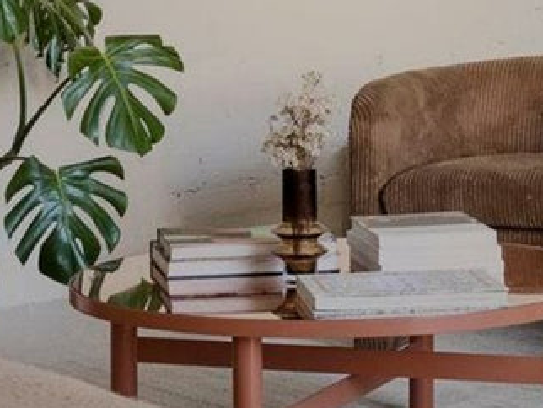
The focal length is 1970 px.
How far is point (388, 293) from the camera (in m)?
3.623
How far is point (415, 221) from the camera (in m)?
3.939
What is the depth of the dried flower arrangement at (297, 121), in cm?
395.7
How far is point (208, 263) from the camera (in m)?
3.861
